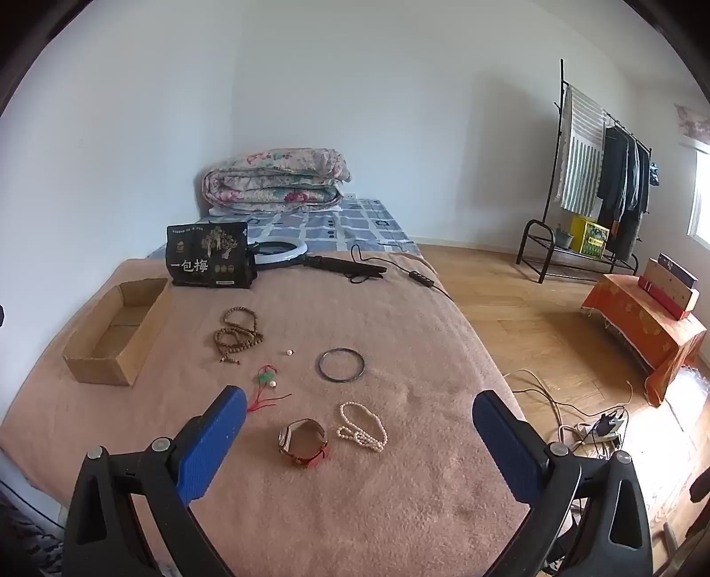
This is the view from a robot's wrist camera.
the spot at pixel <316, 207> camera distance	4.3 feet
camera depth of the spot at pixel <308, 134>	4.8 feet
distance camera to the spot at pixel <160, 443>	0.2 feet
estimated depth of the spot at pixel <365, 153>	5.2 feet
